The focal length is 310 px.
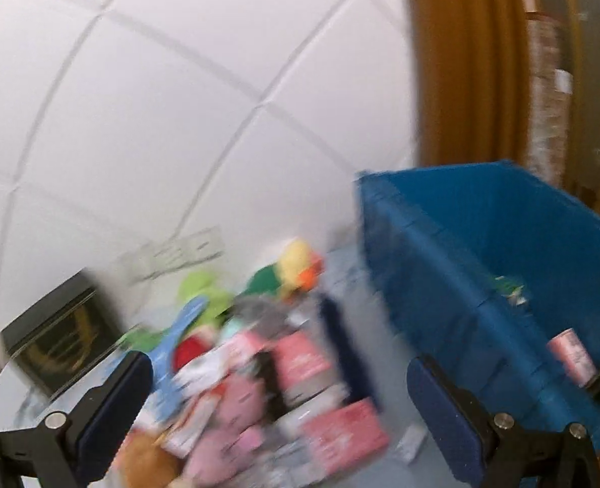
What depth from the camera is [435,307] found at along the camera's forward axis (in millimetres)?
362

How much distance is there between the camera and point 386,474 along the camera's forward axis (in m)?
0.368

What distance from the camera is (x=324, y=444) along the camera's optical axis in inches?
14.50

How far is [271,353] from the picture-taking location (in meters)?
0.433

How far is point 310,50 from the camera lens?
625mm

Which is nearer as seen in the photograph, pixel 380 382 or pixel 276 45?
pixel 380 382

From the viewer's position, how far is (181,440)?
1.168ft

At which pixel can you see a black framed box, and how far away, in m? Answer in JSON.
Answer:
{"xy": [62, 328], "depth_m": 0.494}

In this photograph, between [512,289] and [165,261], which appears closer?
[512,289]

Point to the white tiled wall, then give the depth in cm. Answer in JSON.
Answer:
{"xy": [127, 101], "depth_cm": 52.4}

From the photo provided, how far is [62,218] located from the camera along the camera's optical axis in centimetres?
55.7

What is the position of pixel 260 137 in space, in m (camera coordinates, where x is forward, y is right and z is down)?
(0.681, -0.088, -0.247)

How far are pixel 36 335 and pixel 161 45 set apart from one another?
2.140ft

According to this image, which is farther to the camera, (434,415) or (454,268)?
(454,268)

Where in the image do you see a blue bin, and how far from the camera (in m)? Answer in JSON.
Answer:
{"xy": [470, 227], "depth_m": 0.692}

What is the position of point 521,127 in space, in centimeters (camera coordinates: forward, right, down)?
(80.7, 76.1, -40.9)

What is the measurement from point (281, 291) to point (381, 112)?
54.0 cm

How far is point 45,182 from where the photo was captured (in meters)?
0.506

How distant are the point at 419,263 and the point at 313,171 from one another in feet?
1.485

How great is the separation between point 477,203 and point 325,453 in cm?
63.4
